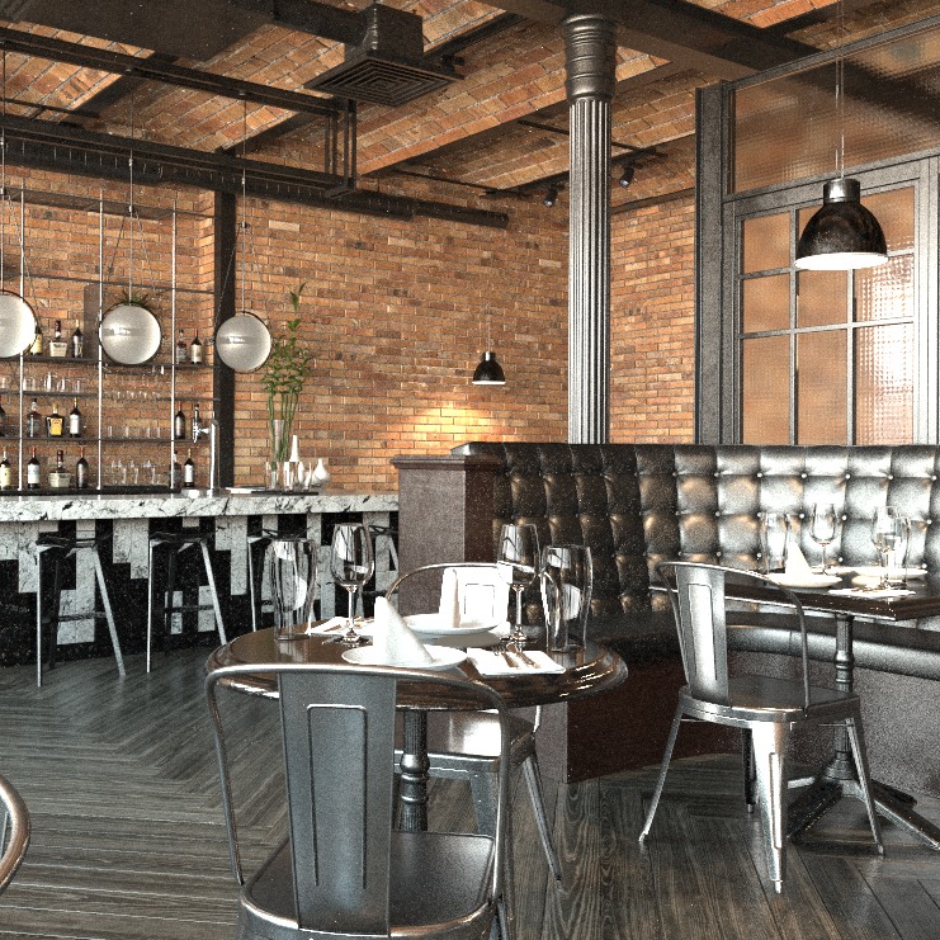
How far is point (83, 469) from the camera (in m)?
8.191
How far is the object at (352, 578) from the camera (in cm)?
236.4
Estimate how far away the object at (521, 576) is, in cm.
238.9
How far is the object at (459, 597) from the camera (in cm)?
252.3
